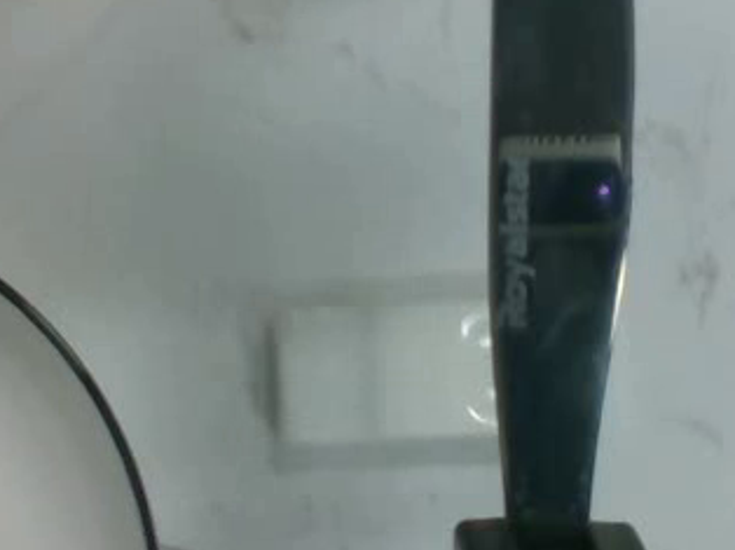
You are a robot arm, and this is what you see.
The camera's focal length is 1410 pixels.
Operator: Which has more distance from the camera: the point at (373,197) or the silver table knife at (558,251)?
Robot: the point at (373,197)
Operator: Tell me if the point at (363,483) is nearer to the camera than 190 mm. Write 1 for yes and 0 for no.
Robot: 0
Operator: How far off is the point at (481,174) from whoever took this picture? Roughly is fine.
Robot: 32 cm
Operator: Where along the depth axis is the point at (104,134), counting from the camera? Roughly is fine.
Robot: 32 cm
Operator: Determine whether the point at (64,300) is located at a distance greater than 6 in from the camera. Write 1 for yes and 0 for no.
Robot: 1
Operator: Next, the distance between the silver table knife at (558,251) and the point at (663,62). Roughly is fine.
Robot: 16 cm
